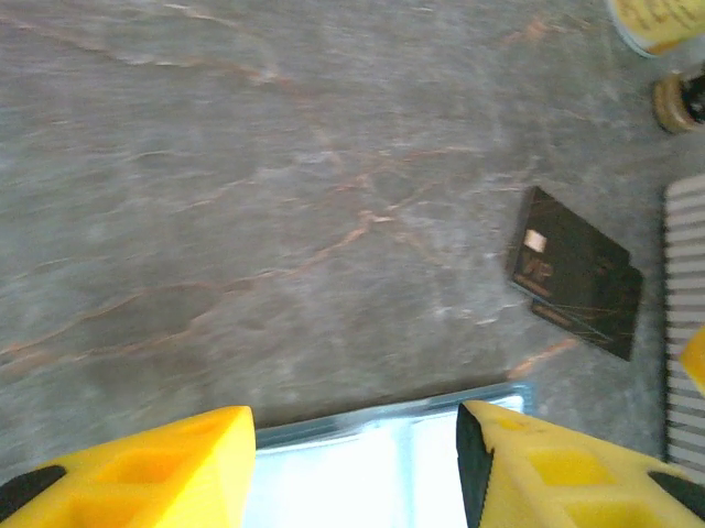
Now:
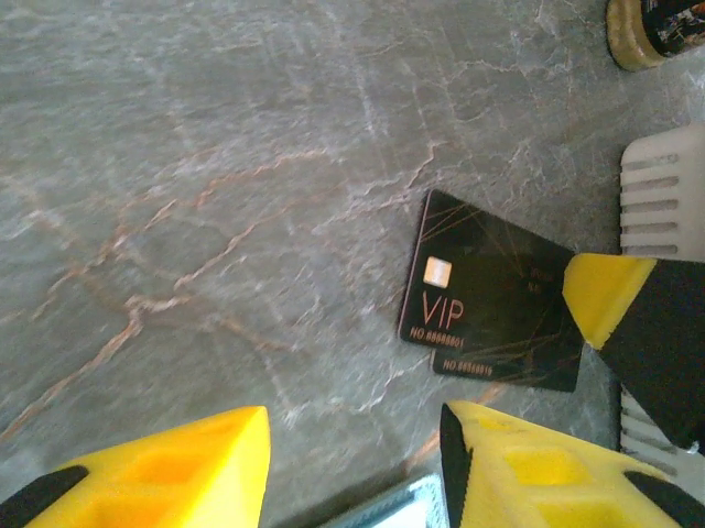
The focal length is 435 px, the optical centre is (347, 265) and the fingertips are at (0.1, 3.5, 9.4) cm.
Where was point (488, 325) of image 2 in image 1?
[568, 288]
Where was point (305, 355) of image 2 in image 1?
[451, 274]
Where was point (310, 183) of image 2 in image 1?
[461, 166]
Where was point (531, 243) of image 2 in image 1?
[599, 239]
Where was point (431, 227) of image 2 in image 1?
[532, 210]
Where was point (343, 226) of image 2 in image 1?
[479, 197]
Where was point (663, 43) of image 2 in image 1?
[696, 112]
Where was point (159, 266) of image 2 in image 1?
[380, 196]
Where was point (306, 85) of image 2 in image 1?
[464, 108]
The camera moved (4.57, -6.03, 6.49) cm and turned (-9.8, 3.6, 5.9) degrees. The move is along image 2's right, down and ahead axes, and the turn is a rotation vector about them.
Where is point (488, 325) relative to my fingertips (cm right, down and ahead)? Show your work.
Same point in image 1: (568, 288)
Lens distortion: small
With the camera's turn undone = (568, 288) rotated by (9.8, -3.6, -5.9) degrees = (534, 193)
Parallax in y = 193 - 325 = -132 px
Pixels from centre = 193 - 265 = -72 px
Depth = (focal length · move down - pixels from centre · move ahead) / parallax = (435 · (-6.03) - (-72) · 6.49) / (-132) = (-2623.05 - (-467.28)) / (-132) = -2155.77 / (-132) = 16.3 cm
Right of the camera = (x - centre x) · depth / focal length = (488 - 347) · 16.3 / 435 = 5.3 cm
Down from the camera = (y - centre y) · depth / focal length = (325 - 265) · 16.3 / 435 = 2.2 cm
From the fingertips = (right, down, depth) - fingertips = (5.3, 2.2, 16.3) - (0.1, 3.5, 9.4) = (5.2, -1.3, 6.9) cm
Between the fingers? no
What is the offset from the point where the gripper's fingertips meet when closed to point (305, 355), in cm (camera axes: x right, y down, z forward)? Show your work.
Same point in image 1: (451, 274)
Lens distortion: small
With the camera's turn undone = (451, 274) rotated by (9.8, -3.6, -5.9) degrees = (420, 190)
Parallax in y = 190 - 355 = -165 px
Pixels from centre = 190 - 265 = -75 px
Depth = (focal length · move down - pixels from centre · move ahead) / parallax = (435 · (-6.03) - (-75) · 6.49) / (-165) = (-2623.05 - (-486.75)) / (-165) = -2136.3 / (-165) = 12.9 cm
Right of the camera = (x - centre x) · depth / focal length = (305 - 347) · 12.9 / 435 = -1.2 cm
Down from the camera = (y - centre y) · depth / focal length = (355 - 265) · 12.9 / 435 = 2.7 cm
From the fingertips = (right, down, depth) - fingertips = (-1.2, 2.7, 12.9) - (0.1, 3.5, 9.4) = (-1.3, -0.8, 3.5) cm
Between the fingers? no
